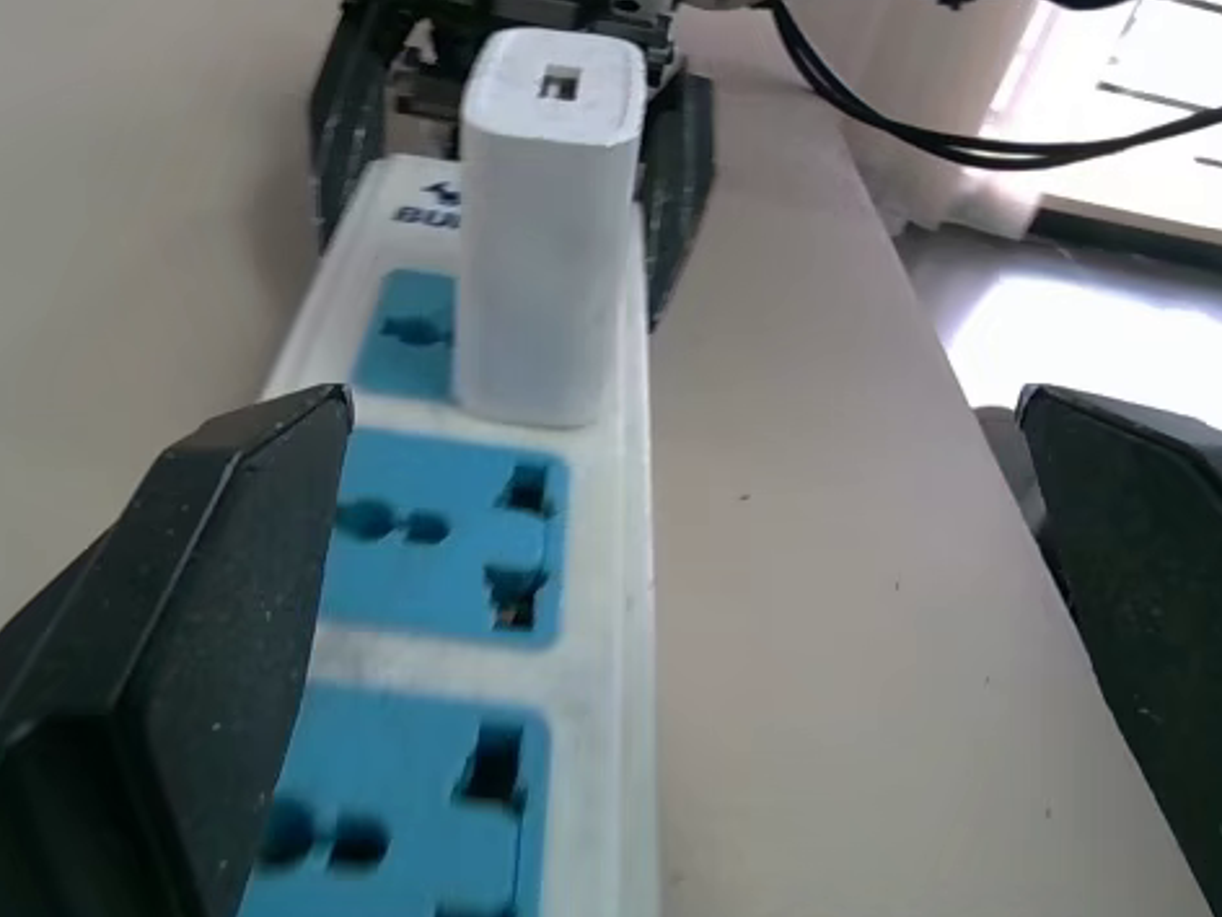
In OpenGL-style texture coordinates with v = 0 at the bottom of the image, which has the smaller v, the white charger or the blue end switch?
the blue end switch
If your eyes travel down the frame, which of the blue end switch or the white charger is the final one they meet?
the blue end switch
